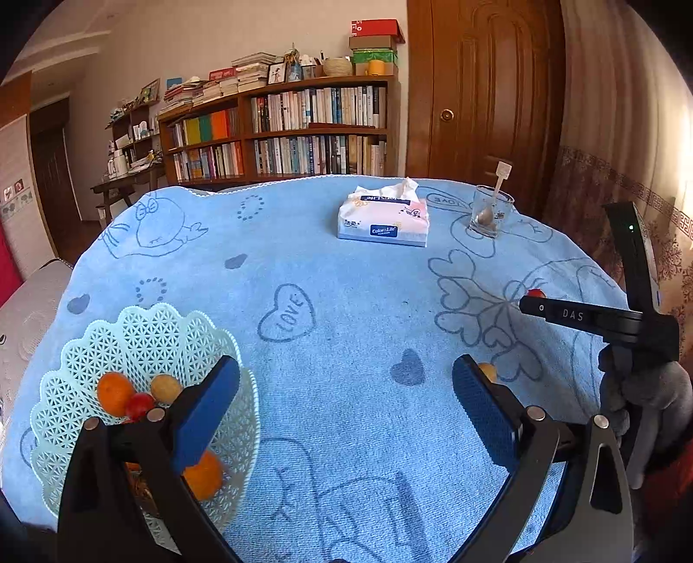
The distance from the camera to the point at 429,106 exceeds that to the point at 509,233 by 0.685 m.
The basket at 143,334 appears at a camera distance of 0.191 m.
The camera's distance to the drawn heart at 286,313 comes out to 0.266 m.
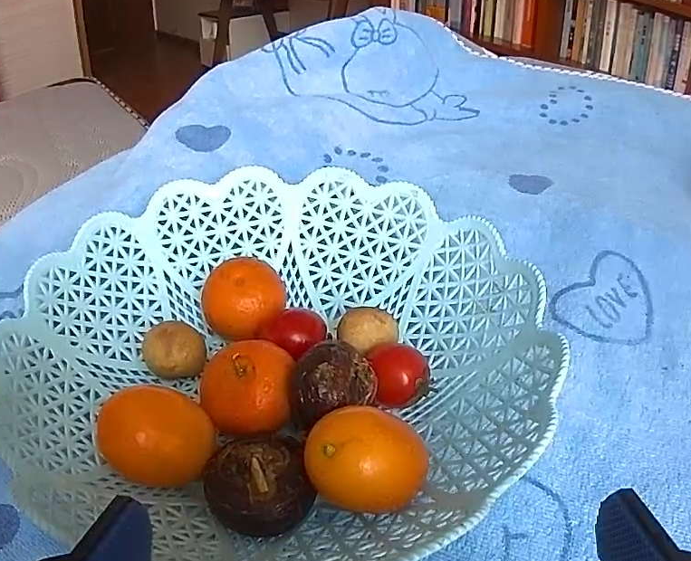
The distance from the camera to the point at 196,44 exceeds that to the lattice basket at 469,322 by 3.998 m.
The point at 55,41 appears at a camera distance of 2.969 m.
The camera's distance to the point at 233,274 comes out to 0.247 m.
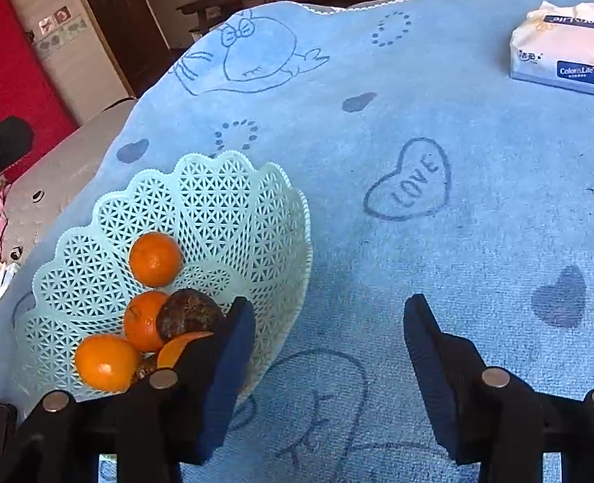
The distance from the camera to the blue cloth at 457,169 exceeds that to the point at 92,374 by 0.049 m.
The point at 555,213 appears at a camera distance of 0.191 m.
The camera's distance to the tissue pack at 581,59 comes out to 0.219 m.
